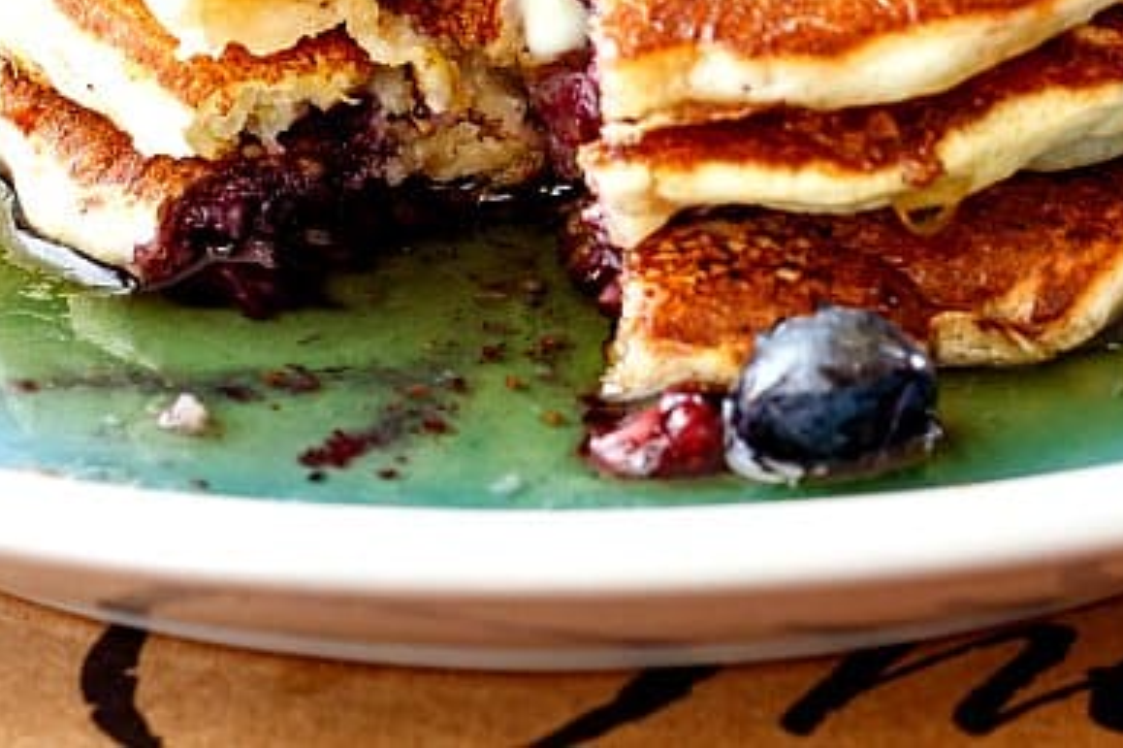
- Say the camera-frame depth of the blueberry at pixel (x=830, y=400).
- 27.3 centimetres.
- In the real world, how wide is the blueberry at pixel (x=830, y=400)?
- 1.4 centimetres.
